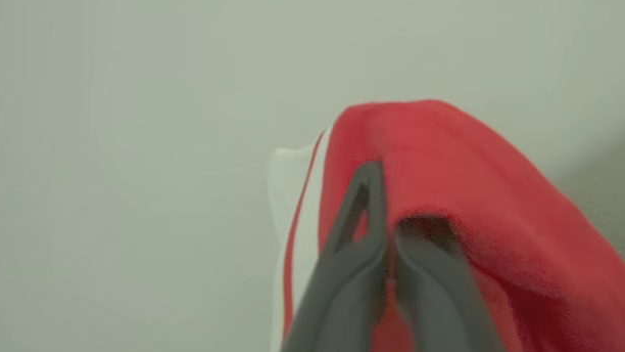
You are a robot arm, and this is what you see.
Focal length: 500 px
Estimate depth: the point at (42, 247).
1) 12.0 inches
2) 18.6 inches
2) 18.6 inches
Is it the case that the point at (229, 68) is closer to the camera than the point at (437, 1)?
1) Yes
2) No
1) Yes
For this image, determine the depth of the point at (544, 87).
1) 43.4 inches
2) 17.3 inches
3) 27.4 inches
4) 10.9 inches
3) 27.4 inches
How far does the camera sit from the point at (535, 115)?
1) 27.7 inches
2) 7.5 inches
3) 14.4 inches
1) 27.7 inches
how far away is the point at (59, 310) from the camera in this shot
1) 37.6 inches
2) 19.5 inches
2) 19.5 inches
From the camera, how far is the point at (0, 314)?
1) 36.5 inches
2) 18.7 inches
2) 18.7 inches
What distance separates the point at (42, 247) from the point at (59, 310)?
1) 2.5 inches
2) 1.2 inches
1) 2.5 inches
